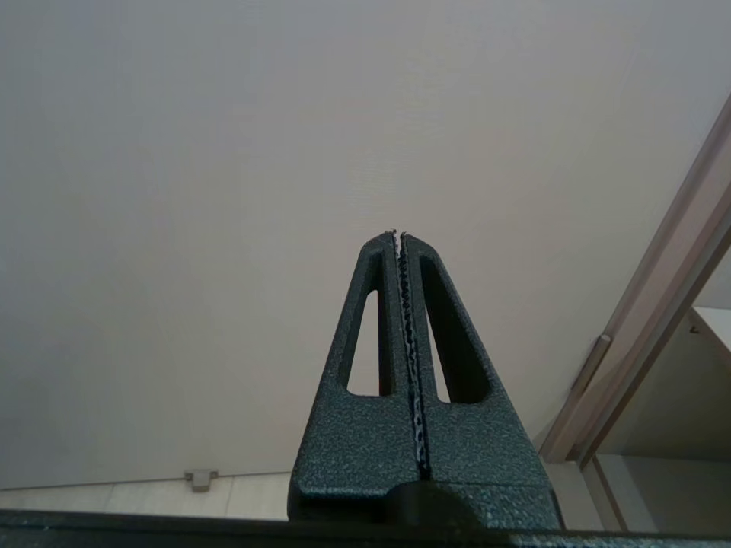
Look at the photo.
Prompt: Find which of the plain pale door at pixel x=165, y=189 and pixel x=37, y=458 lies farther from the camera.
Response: Given the plain pale door at pixel x=165, y=189 and pixel x=37, y=458, the farther one from the lens is pixel x=37, y=458.

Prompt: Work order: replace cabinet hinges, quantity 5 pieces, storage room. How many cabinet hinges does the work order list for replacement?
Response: 5 pieces

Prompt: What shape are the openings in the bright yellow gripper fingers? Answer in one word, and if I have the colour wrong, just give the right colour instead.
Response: Black

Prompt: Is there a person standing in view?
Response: No, nobody is visible.

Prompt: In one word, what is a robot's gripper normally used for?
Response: Grasping

